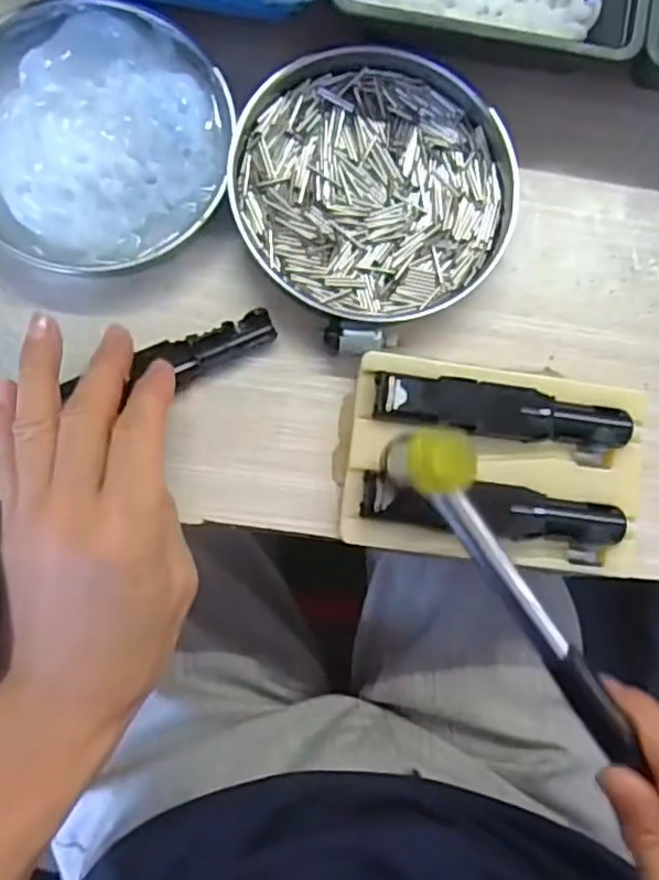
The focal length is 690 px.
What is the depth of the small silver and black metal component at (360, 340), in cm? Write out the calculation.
Edges: (322, 340), (397, 344)
Real span ≈ 3.5 cm
Span in the image = √((397 - 322)² + (344 - 340)²) = 75 px
Depth = focal length · real span / span in the image = 690 · 3.5 / 75 = 32.2 cm
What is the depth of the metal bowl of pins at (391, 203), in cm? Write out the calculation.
Edges: (227, 184), (519, 184)
Real span ≈ 14.3 cm
Span in the image = 519 - 227 = 292 px
Depth = focal length · real span / span in the image = 690 · 14.3 / 292 = 33.8 cm
